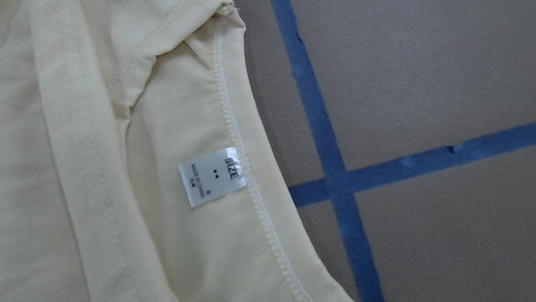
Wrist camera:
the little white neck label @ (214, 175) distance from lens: 19 centimetres
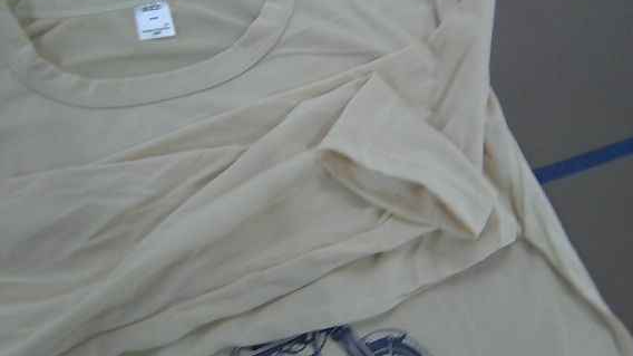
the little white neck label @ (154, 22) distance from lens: 32 centimetres
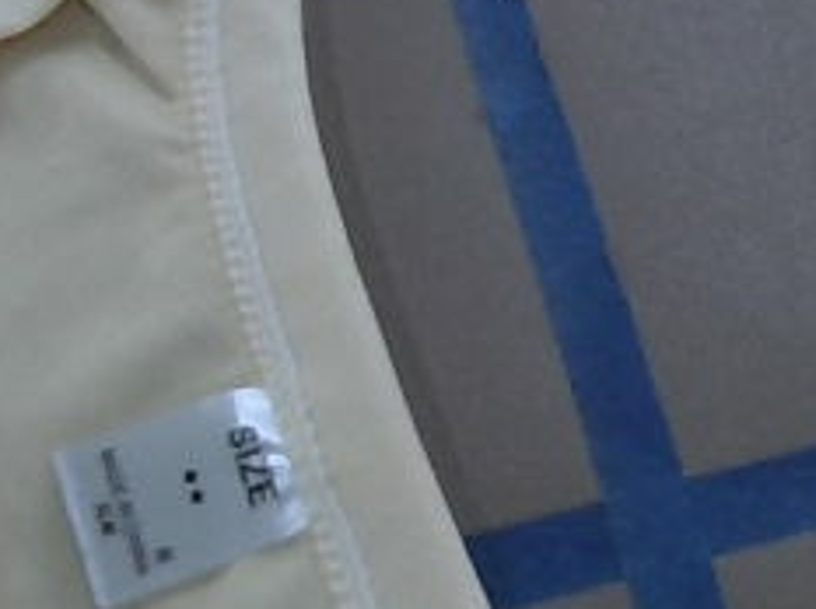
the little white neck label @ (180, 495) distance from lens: 19 centimetres
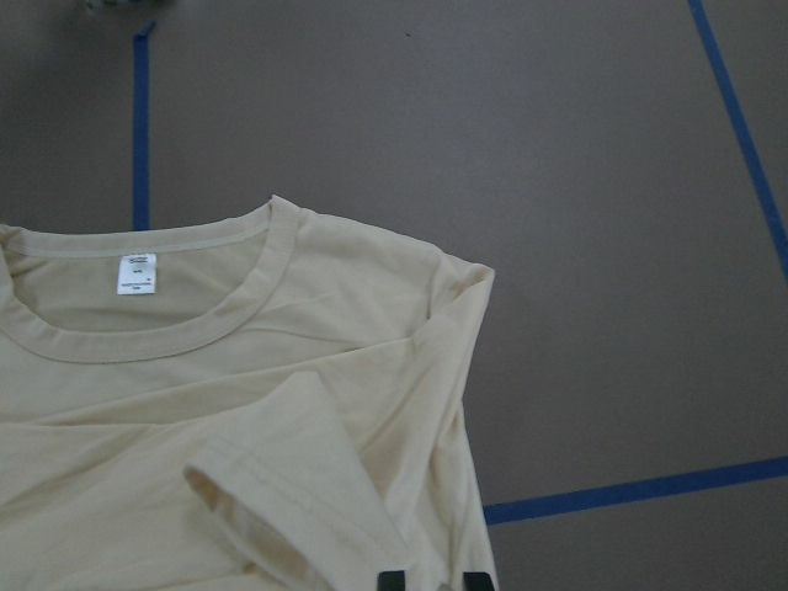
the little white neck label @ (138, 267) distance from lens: 34 centimetres
